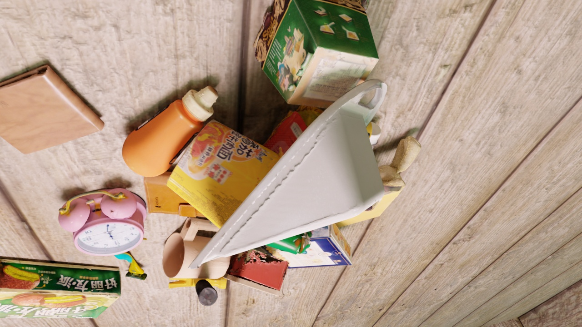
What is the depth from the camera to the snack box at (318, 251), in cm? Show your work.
Opposite edges: (265, 249), (349, 244)
Physical size across the view: about 17.7 cm
Apparent size = sqrt((349 - 265)^2 + (249 - 244)^2) = 84 px
Focal length: about 420 px
Depth = focal length * physical size / apparent size = 420 * 17.7 / 84 = 88.5 cm
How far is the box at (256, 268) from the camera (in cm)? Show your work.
Opposite edges: (231, 258), (284, 276)
Physical size across the view: about 11.1 cm
Apparent size = sqrt((284 - 231)^2 + (276 - 258)^2) = 56 px
Depth = focal length * physical size / apparent size = 420 * 11.1 / 56 = 83.2 cm
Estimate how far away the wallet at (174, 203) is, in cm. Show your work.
Opposite edges: (143, 177), (204, 217)
Physical size across the view: about 11.7 cm
Apparent size = sqrt((204 - 143)^2 + (217 - 177)^2) = 73 px
Depth = focal length * physical size / apparent size = 420 * 11.7 / 73 = 67.3 cm
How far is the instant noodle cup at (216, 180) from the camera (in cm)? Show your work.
Opposite edges: (253, 140), (196, 209)
Physical size across the view: about 12.3 cm
Apparent size = sqrt((253 - 196)^2 + (209 - 140)^2) = 89 px
Depth = focal length * physical size / apparent size = 420 * 12.3 / 89 = 58.0 cm
